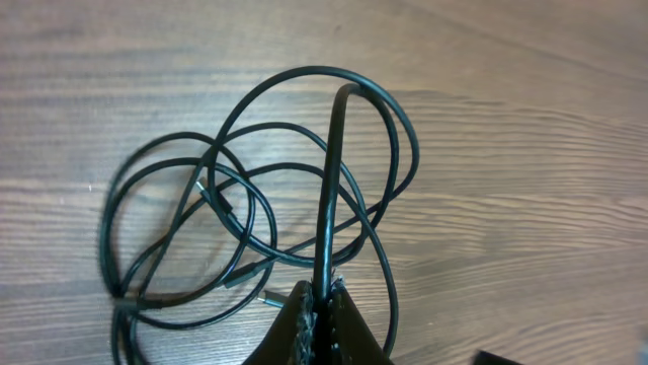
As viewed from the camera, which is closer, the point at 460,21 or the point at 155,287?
the point at 155,287

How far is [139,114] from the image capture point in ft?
0.865

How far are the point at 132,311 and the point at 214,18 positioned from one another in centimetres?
25.4

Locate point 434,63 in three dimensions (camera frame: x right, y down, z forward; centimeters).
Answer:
(12.9, -14.1, 38.4)

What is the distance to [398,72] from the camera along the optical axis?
364 mm

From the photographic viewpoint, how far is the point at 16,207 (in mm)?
230

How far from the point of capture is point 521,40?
17.60 inches

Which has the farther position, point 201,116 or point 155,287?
point 201,116

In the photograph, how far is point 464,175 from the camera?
38.8cm

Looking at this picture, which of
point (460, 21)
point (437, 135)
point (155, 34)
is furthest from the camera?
point (460, 21)

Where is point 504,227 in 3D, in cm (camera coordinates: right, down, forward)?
(22.3, 5.5, 40.7)

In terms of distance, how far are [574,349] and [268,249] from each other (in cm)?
44.5

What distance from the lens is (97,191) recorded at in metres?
0.249

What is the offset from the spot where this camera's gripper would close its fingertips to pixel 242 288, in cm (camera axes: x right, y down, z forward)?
(-7.1, 5.7, 18.9)

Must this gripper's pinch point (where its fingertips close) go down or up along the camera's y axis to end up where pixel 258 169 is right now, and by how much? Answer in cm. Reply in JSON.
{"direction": "up", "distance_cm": 4.6}

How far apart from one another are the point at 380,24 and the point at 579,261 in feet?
1.383

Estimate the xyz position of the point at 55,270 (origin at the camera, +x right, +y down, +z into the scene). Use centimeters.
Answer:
(-19.6, 6.3, 23.6)

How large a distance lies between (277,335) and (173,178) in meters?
0.239

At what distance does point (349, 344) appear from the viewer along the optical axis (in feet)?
0.198

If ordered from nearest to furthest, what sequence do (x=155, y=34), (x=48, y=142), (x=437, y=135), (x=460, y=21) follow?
1. (x=48, y=142)
2. (x=155, y=34)
3. (x=437, y=135)
4. (x=460, y=21)

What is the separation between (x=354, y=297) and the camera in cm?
32.4

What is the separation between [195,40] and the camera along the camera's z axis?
28.5cm

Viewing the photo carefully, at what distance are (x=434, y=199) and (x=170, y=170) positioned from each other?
0.271 metres

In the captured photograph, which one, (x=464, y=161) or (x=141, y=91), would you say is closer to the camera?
(x=141, y=91)

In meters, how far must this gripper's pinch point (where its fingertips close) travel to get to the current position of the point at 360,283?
0.244

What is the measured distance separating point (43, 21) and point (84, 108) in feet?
0.228

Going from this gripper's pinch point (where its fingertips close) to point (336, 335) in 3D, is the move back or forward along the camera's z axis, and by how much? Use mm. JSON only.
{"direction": "back", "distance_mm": 30}
